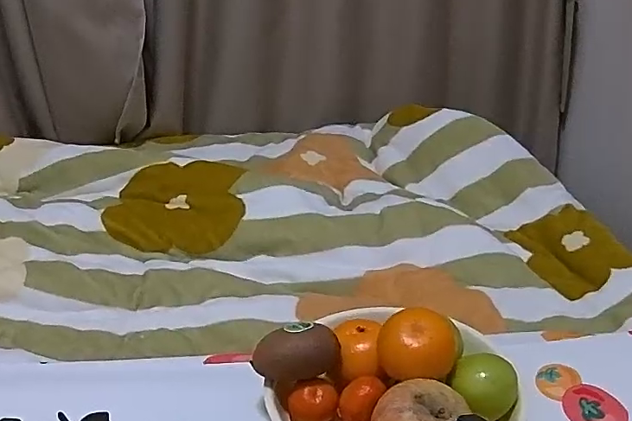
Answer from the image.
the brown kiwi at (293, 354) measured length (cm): 6.5
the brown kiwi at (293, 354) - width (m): 0.041
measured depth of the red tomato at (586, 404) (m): 0.482
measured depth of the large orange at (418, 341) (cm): 44.8
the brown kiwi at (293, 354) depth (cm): 46.2
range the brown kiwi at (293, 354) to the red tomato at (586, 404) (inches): 10.3
